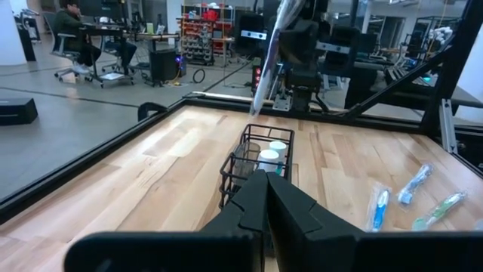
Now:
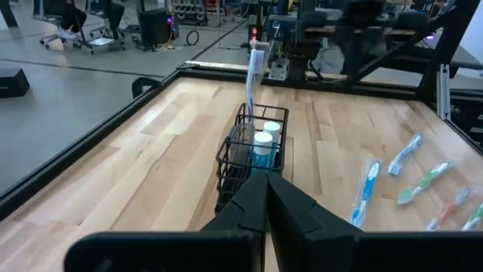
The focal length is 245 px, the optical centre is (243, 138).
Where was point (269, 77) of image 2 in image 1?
[273, 108]
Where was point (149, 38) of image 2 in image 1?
[158, 74]
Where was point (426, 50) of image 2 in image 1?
[426, 87]
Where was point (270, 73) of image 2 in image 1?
[274, 104]
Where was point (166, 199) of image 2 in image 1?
[164, 220]
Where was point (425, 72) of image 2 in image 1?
[426, 107]
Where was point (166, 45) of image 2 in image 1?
[173, 82]
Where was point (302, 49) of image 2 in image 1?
[304, 82]
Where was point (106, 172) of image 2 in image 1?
[103, 190]
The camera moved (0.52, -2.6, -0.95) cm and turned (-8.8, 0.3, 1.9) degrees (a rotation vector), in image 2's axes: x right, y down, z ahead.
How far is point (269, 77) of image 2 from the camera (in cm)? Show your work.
In image 1: (273, 108)
Lens distortion: small
Corrected for the turn = (273, 108) rotated by (8.8, -0.3, -1.9) degrees = (271, 68)
Shift in y = 68 - 77 = -9 px, too small to triangulate
Estimated depth: about 70.9 cm
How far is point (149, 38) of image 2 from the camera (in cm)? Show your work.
In image 1: (158, 74)
Lens distortion: small
Corrected for the turn = (158, 74) rotated by (8.8, -0.3, -1.9) degrees = (149, 35)
Shift in y = 35 - 38 = -3 px, too small to triangulate
Estimated depth: about 339.3 cm
